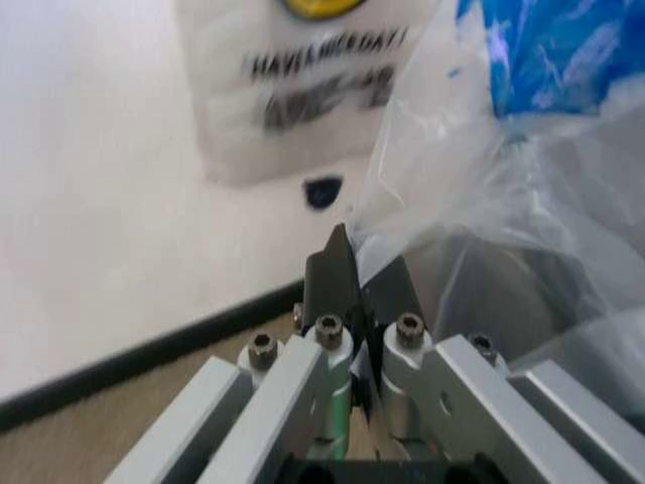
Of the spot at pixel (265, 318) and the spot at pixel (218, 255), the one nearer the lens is the spot at pixel (218, 255).
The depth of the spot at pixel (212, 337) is 0.564 m.
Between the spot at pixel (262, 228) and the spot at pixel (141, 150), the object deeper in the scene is the spot at pixel (262, 228).
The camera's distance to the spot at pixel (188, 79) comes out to 0.361 m.
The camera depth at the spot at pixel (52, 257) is 0.403 m.
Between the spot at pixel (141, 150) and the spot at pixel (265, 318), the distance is 0.299 m.
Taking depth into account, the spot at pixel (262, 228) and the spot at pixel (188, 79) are 0.193 m apart.
